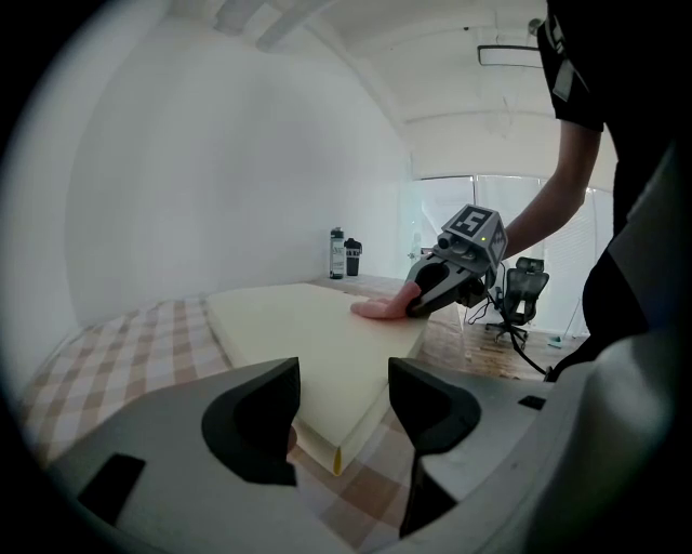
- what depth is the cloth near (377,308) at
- 0.211 m
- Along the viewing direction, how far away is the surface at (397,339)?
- 0.138 m
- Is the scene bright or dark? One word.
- Bright
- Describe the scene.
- A gripper's jaws are around the near corner of a flat, cream-colored object on a table with a checkered cloth. A person in dark clothing stands at the right, with another hand-held gripper near the object. Two bottles stand at the back by a white wall, and an office chair is in the background.
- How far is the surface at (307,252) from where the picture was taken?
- 0.779 m
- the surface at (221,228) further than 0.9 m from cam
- no
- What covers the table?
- A brown and white checkered cloth
